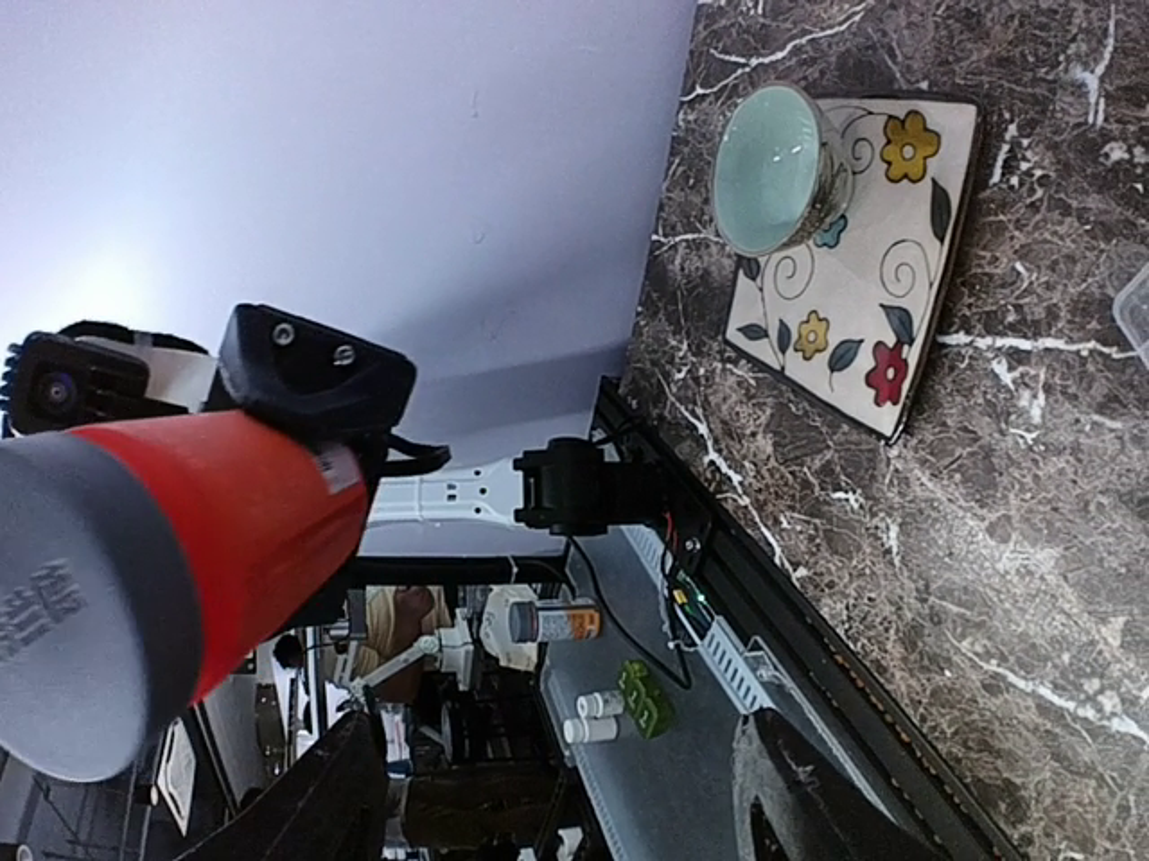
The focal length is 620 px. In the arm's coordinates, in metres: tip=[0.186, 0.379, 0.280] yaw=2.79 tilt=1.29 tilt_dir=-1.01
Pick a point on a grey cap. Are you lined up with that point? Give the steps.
Grey cap: at (101, 641)
Spot straight below the gripper: (1135, 582)
Gap right in the image ≈ 0.016 m (as if seen from straight overhead; perspective puts the point's pixel left of the landing spot)
Gap up in the image ≈ 0.020 m (as if seen from straight overhead; perspective puts the point's pixel below the landing spot)
Image right, in the arm's axes = (cos(yaw), sin(yaw)) = (cos(2.79), sin(2.79)) = (-0.939, 0.344)
Image up, in the arm's axes = (-sin(yaw), cos(yaw)) = (-0.344, -0.939)
Move = gap right × image right + gap up × image up = 0.016 × (-0.939, 0.344) + 0.020 × (-0.344, -0.939) = (-0.022, -0.013) m
New position = tip + move = (0.186, 0.379) + (-0.022, -0.013) = (0.164, 0.366) m
Length of the move = √((-0.022)² + (-0.013)²) = 0.026 m
Lined up (within 0.02 m)? 0.026 ≥ 0.02, so no
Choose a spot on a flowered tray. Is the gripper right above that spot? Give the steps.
Flowered tray: at (835, 313)
Spot straight below the gripper: (1135, 582)
Gap right in the image ≈ -0.180 m
Gap up in the image ≈ 0.180 m
Image right, in the arm's axes = (cos(yaw), sin(yaw)) = (cos(2.79), sin(2.79)) = (-0.939, 0.344)
Image up, in the arm's axes = (-sin(yaw), cos(yaw)) = (-0.344, -0.939)
Move = gap right × image right + gap up × image up = -0.180 × (-0.939, 0.344) + 0.180 × (-0.344, -0.939) = (0.107, -0.231) m
New position = tip + move = (0.186, 0.379) + (0.107, -0.231) = (0.293, 0.148) m
Length of the move = √(0.107² + (-0.231)²) = 0.255 m
Lined up (within 0.02 m)? 0.255 ≥ 0.02, so no
